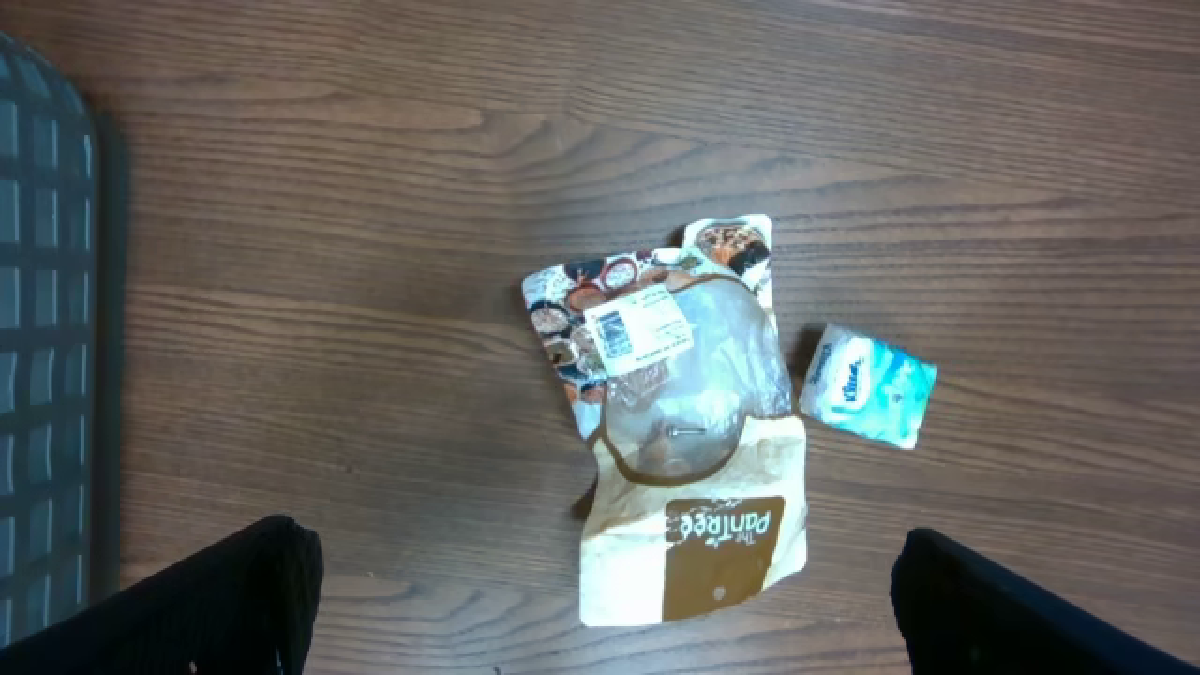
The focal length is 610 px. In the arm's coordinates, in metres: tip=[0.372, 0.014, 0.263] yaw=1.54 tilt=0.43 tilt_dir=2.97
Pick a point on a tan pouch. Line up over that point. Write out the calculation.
Tan pouch: pixel (704, 535)
Going straight down, the gripper lands at: (572, 386)
Gap right in the image: about 0.070 m
Gap up in the image: about -0.079 m
Image right, in the arm's axes = (cos(yaw), sin(yaw)) = (cos(1.54), sin(1.54)) = (0.031, 1.000)
Image up, in the arm's axes = (-sin(yaw), cos(yaw)) = (-1.000, 0.031)
Move = gap right * image right + gap up * image up = 0.070 * (0.031, 1.000) + (-0.079) * (-1.000, 0.031) = (0.081, 0.068) m
New position = tip + move = (0.372, 0.014) + (0.081, 0.068) = (0.453, 0.082) m
Length of the move = sqrt(0.081^2 + 0.068^2) = 0.106 m
Lined up before the move (within 0.02 m)? 0.106 >= 0.02, so no
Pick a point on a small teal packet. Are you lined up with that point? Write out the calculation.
Small teal packet: pixel (867, 383)
Going straight down, the gripper lands at: (572, 386)
Gap right in the image: about 0.161 m
Gap up in the image: about 0.003 m
Image right, in the arm's axes = (cos(yaw), sin(yaw)) = (cos(1.54), sin(1.54)) = (0.031, 1.000)
Image up, in the arm's axes = (-sin(yaw), cos(yaw)) = (-1.000, 0.031)
Move = gap right * image right + gap up * image up = 0.161 * (0.031, 1.000) + 0.003 * (-1.000, 0.031) = (0.002, 0.161) m
New position = tip + move = (0.372, 0.014) + (0.002, 0.161) = (0.374, 0.175) m
Length of the move = sqrt(0.002^2 + 0.161^2) = 0.161 m
Lined up (within 0.02 m)? 0.161 >= 0.02, so no
